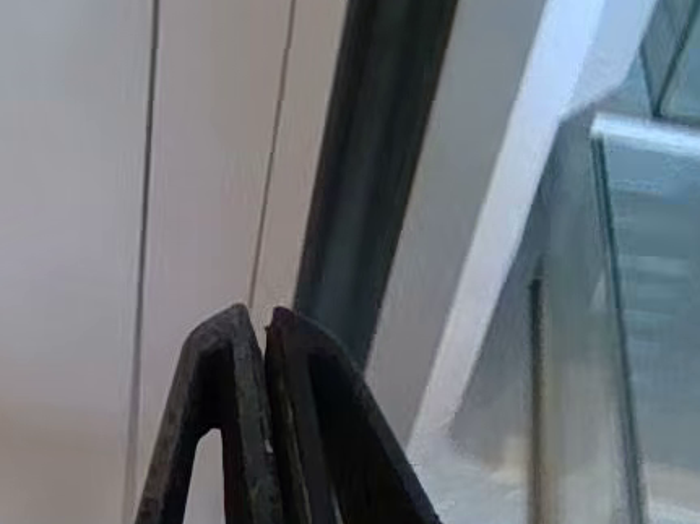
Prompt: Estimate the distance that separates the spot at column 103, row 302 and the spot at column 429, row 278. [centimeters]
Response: 16.2 centimeters

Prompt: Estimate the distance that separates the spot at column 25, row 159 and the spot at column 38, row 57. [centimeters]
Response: 5.1 centimeters

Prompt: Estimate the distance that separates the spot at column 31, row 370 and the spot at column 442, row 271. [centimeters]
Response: 22.8 centimeters

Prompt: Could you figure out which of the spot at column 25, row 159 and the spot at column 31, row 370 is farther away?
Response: The spot at column 31, row 370

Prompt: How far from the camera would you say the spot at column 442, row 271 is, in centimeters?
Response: 46.7 centimeters

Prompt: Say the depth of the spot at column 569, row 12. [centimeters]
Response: 40.7 centimeters

